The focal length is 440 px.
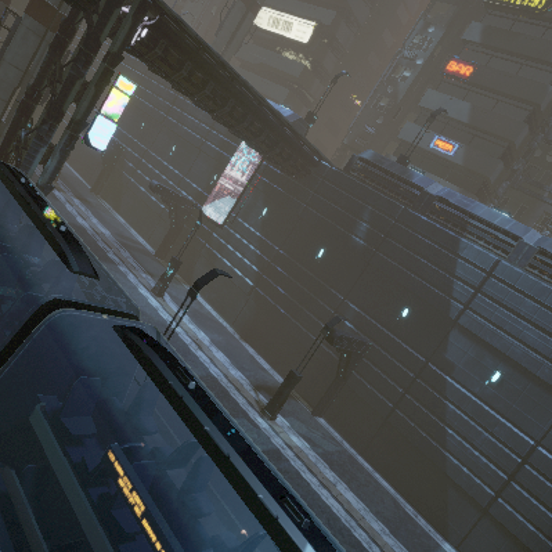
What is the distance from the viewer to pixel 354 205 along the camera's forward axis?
25.6 meters

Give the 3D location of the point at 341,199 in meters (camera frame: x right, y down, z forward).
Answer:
(4.00, -4.41, 26.34)

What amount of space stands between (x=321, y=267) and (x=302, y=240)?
97.0 inches

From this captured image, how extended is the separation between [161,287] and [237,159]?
38.2 ft

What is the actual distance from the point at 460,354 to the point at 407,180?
10.3m

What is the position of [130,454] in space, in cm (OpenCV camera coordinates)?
(-209, 266, 671)

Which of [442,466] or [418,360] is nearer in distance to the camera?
[442,466]

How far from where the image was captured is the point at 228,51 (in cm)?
4389

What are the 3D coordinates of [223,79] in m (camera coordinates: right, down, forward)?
(-2.20, -8.89, 21.71)

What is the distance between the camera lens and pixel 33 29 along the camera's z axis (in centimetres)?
2580

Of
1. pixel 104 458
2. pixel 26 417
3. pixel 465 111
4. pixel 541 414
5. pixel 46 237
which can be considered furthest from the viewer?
pixel 465 111

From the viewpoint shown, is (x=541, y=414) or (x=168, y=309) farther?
(x=168, y=309)

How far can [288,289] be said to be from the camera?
27.0 meters

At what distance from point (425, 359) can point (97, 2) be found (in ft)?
67.1

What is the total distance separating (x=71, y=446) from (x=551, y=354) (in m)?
18.0

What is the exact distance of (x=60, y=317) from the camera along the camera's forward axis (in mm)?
8144

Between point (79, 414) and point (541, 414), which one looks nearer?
point (79, 414)

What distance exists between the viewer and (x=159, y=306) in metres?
25.5

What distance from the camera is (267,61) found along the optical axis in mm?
51978

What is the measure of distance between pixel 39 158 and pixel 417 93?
32.3 metres

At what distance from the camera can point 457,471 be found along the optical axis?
724 inches

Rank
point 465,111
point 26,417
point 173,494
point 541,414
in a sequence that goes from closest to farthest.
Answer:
point 173,494 < point 26,417 < point 541,414 < point 465,111

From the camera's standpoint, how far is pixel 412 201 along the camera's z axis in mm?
24177
